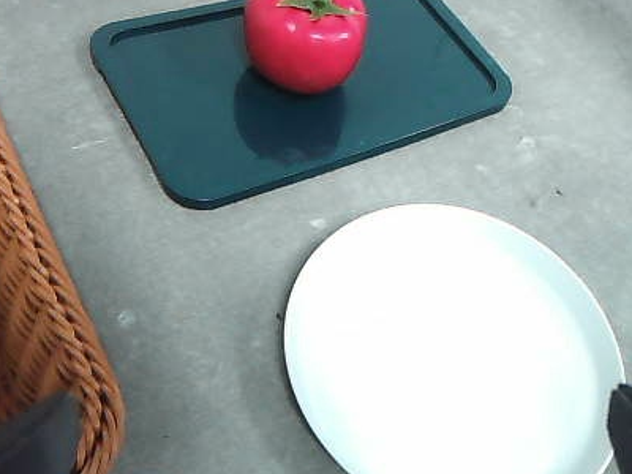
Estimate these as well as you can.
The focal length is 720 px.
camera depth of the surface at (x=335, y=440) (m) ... 0.349
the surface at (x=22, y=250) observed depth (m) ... 0.323
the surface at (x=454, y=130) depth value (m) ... 0.497
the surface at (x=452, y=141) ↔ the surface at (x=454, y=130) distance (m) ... 0.011
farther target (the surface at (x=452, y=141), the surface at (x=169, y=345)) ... surface at (x=452, y=141)
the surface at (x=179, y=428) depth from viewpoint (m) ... 0.352
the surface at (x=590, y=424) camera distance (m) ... 0.373
